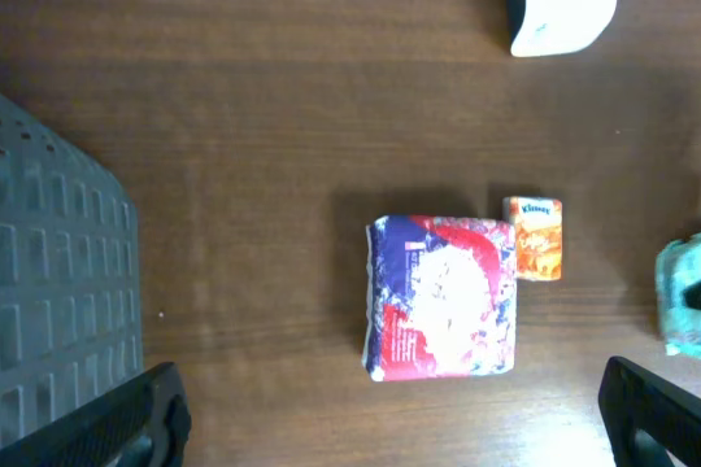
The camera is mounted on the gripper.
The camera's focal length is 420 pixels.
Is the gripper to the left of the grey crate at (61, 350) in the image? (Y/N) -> N
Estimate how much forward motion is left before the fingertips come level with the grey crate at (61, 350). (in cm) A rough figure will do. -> It's 11cm.
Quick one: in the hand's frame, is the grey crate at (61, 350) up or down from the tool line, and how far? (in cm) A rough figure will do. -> Move the gripper 9cm down.
